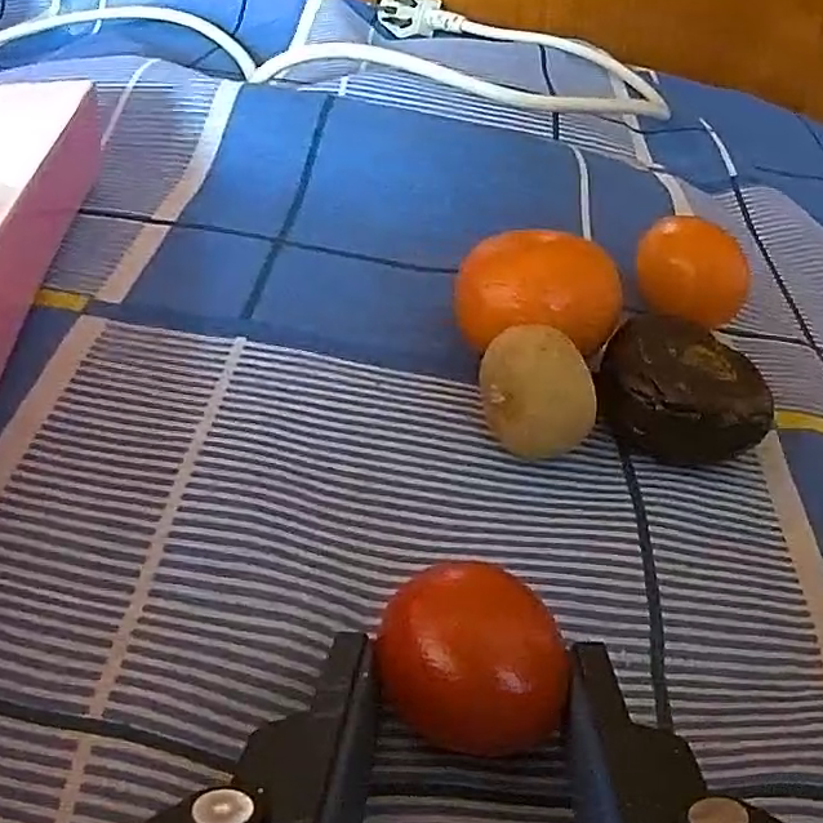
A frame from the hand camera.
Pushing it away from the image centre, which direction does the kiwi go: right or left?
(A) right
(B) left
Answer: (A)
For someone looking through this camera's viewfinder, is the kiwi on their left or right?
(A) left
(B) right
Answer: (B)
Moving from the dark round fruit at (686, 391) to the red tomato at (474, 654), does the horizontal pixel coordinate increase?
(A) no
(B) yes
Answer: (A)
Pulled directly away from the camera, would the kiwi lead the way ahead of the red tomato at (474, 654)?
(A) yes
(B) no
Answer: (A)
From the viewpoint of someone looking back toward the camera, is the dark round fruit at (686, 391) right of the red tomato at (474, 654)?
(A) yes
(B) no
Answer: (B)
